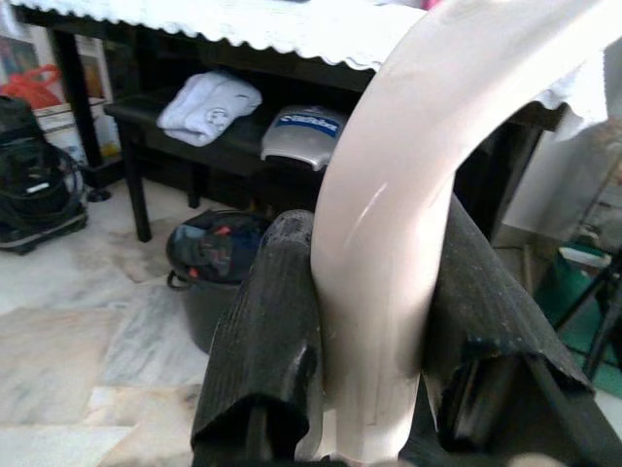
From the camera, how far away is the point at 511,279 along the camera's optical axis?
0.067m

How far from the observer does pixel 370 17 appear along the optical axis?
69.5 cm

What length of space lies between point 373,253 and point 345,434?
42mm

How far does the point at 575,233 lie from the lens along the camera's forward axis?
1070mm

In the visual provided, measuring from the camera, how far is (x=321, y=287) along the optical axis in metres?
0.064

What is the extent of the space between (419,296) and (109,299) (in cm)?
110.3

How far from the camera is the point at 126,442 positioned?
0.753m

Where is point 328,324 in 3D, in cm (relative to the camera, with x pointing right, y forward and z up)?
(0.3, 6.7, -1.6)

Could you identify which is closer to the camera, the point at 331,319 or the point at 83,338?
the point at 331,319

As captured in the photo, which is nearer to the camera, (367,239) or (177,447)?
(367,239)

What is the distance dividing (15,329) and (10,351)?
2.40 inches

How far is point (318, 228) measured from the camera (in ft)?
0.202

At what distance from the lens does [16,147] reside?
0.986 m

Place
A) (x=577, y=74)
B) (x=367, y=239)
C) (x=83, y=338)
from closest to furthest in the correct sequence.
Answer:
(x=367, y=239), (x=577, y=74), (x=83, y=338)

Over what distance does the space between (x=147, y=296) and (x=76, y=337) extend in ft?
0.595

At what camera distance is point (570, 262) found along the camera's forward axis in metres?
0.930

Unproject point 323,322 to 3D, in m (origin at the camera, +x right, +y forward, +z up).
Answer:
(0.002, 0.067, -0.016)

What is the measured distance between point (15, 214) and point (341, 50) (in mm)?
937

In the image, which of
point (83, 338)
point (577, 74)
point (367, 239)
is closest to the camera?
point (367, 239)

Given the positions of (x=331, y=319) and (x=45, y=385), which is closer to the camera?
(x=331, y=319)

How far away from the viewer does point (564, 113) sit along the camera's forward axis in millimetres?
635

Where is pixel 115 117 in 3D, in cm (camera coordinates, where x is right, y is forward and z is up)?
(-49.1, 96.7, 27.6)

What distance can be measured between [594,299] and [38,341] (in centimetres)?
116.2
